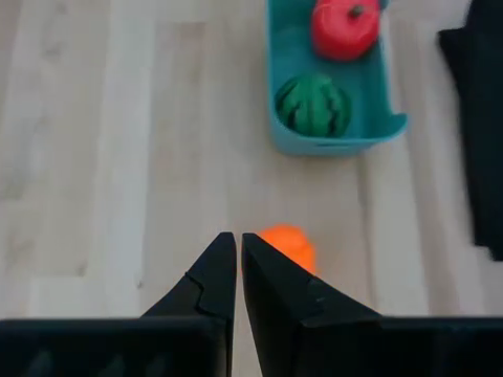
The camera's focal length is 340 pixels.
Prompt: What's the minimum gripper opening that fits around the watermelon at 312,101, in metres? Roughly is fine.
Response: To grasp the watermelon at 312,101, the gripper must open about 0.06 metres.

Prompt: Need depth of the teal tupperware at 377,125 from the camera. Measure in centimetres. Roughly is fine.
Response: The depth of the teal tupperware at 377,125 is 28 centimetres.

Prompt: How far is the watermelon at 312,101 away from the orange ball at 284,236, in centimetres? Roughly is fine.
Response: As the crow flies, the watermelon at 312,101 to the orange ball at 284,236 is 10 centimetres.

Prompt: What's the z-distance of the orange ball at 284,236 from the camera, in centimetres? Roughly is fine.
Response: Seen from the camera, the orange ball at 284,236 lies at a depth of 25 centimetres.

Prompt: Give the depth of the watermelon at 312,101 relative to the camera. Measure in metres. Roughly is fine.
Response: The watermelon at 312,101 appears at a camera distance of 0.25 metres.

